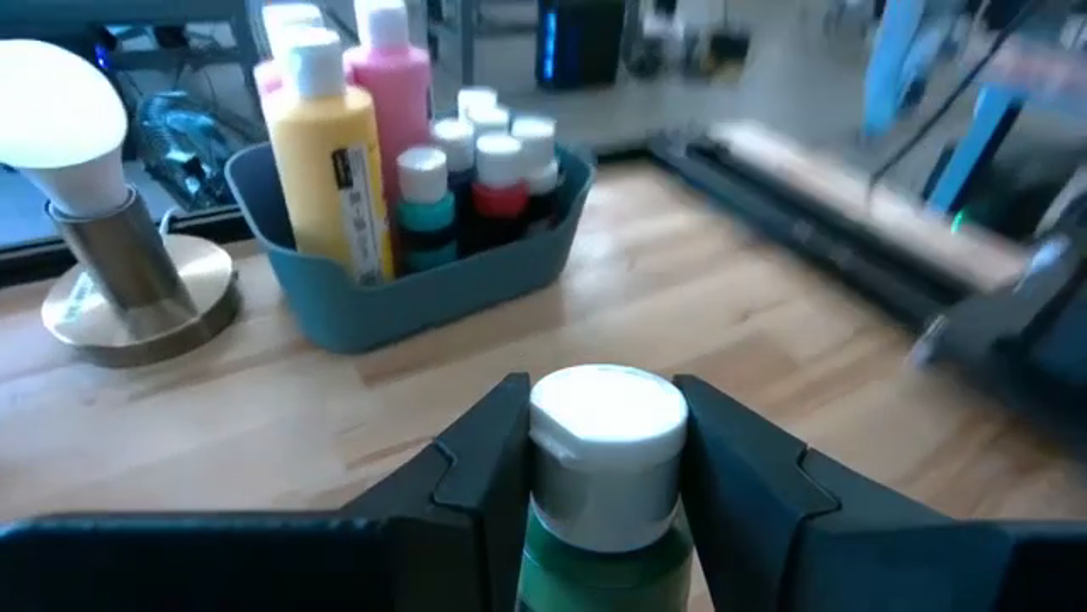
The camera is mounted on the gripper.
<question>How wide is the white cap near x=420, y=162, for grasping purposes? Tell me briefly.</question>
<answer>About 0.026 m.</answer>
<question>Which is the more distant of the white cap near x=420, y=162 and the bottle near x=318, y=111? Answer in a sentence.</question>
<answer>It would be the white cap.</answer>
